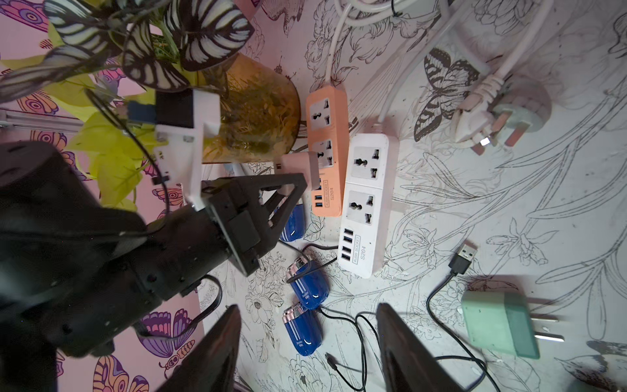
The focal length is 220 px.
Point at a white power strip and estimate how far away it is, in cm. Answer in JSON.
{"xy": [373, 149], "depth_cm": 24.8}
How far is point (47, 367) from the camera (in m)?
0.13
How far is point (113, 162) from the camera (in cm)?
20.9
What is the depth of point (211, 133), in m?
0.18
